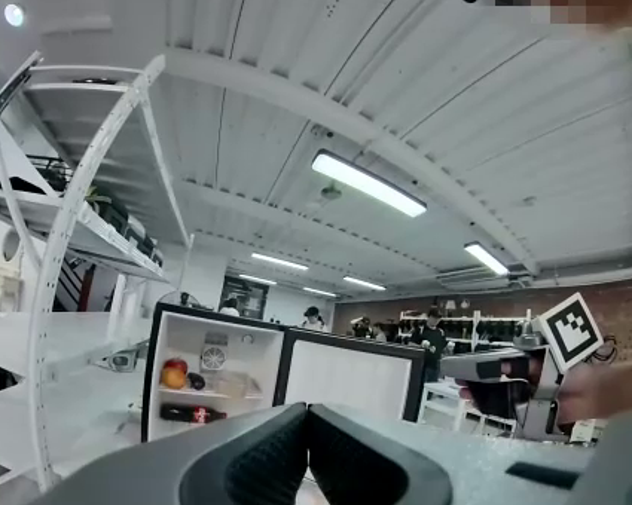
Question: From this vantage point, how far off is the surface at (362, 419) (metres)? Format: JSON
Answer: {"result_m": 0.076}

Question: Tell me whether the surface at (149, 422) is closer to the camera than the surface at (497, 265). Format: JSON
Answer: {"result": true}

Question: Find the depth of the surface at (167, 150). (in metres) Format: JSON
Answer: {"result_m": 2.270}

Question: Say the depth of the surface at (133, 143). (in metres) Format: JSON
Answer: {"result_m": 0.745}

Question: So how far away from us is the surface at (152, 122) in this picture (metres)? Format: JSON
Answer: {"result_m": 0.682}

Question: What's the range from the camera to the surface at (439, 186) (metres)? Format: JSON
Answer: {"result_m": 2.038}

